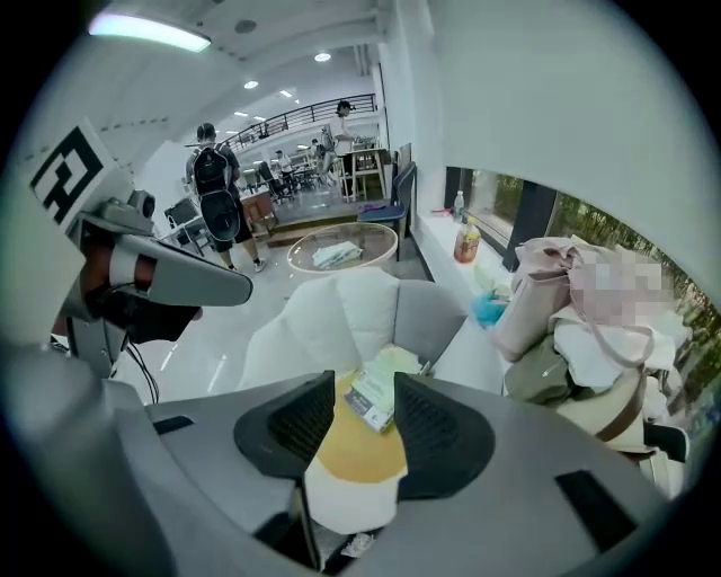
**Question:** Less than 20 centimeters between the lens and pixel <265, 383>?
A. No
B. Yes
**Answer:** A

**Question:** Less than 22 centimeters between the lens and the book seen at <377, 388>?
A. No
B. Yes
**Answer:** A

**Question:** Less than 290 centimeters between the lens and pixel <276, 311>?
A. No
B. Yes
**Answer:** B

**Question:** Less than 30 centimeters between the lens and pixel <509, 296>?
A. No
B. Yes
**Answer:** A

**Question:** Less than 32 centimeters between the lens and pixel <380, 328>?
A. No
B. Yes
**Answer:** A

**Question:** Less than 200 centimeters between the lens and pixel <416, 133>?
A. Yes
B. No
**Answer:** A

